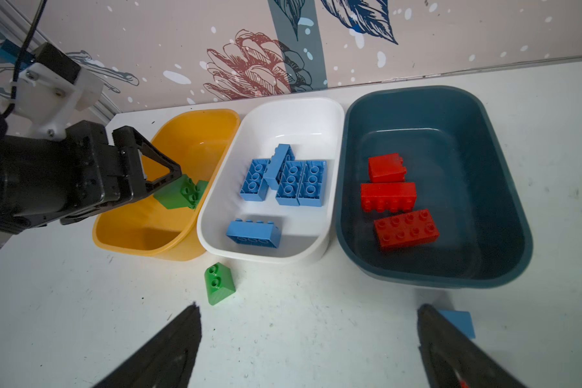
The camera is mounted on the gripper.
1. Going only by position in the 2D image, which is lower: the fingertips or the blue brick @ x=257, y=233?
The fingertips are lower in the 2D image.
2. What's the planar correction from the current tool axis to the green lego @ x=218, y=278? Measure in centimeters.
It's 10.5 centimeters to the left and 11.5 centimeters down in the gripper's frame.
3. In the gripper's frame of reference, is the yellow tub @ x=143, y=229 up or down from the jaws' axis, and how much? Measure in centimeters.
It's 12.4 centimeters down in the gripper's frame.
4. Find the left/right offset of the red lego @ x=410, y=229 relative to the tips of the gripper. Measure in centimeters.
Best guess: 11.5 centimeters to the right.
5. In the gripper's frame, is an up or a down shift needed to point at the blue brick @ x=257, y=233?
In the gripper's frame, pointing straight at the blue brick @ x=257, y=233 requires the gripper to move down.
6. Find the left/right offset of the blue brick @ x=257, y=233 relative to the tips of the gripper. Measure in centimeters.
Best guess: 6.2 centimeters to the left.
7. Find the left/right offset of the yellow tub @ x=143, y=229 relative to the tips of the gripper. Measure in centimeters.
Best guess: 26.6 centimeters to the left.
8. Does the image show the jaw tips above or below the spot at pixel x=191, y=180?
In the image, the jaw tips are below the spot at pixel x=191, y=180.
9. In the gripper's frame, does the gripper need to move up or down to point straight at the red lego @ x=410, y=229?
For pointing at the red lego @ x=410, y=229, the required vertical shift in the end effector's frame is down.
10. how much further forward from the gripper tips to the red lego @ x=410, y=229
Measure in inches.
5.3 inches forward.
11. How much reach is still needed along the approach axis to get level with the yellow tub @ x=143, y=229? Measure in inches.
That'd be 9.0 inches.
